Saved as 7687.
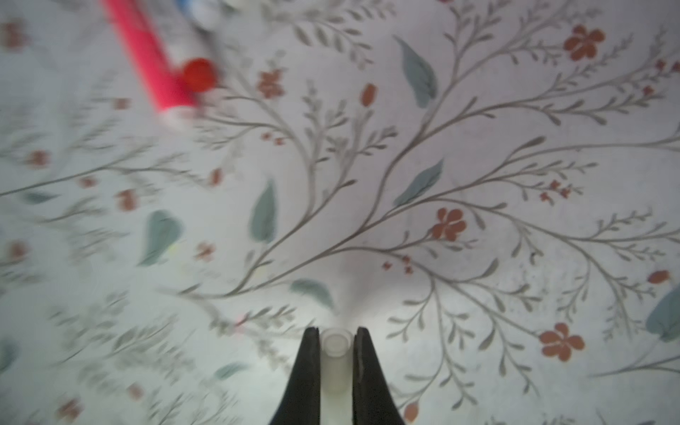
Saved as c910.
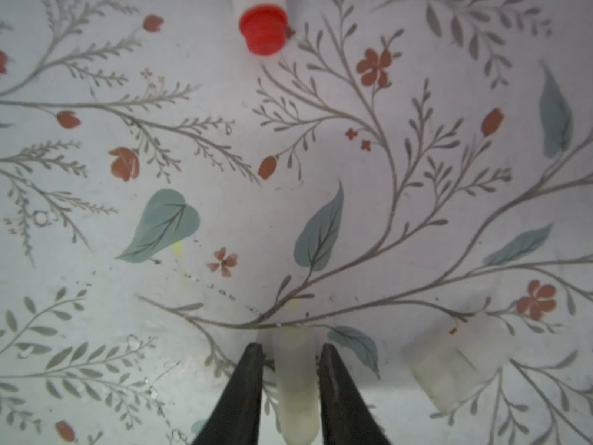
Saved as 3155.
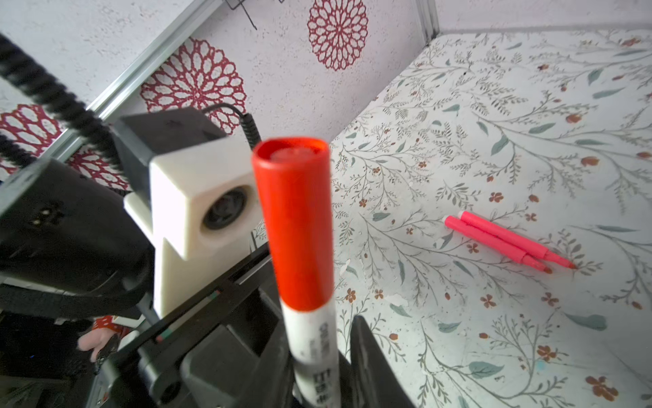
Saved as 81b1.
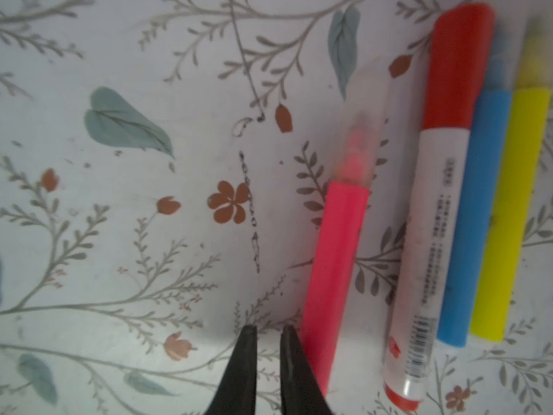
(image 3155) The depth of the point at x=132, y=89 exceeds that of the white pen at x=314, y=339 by thirty-eight centimetres.
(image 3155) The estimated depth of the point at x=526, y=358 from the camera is twenty-three centimetres.
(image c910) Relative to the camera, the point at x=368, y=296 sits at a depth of ten centimetres.
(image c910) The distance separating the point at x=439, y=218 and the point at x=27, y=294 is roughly sixteen centimetres.
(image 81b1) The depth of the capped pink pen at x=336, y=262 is nine centimetres.
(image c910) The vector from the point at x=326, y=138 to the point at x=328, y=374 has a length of seven centimetres.
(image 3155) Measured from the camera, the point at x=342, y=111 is sixty-eight centimetres away.
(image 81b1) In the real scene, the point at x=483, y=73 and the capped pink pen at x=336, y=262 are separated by eight centimetres, point to point.
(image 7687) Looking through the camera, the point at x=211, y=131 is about twelve centimetres away.
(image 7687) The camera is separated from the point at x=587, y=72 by ten centimetres.
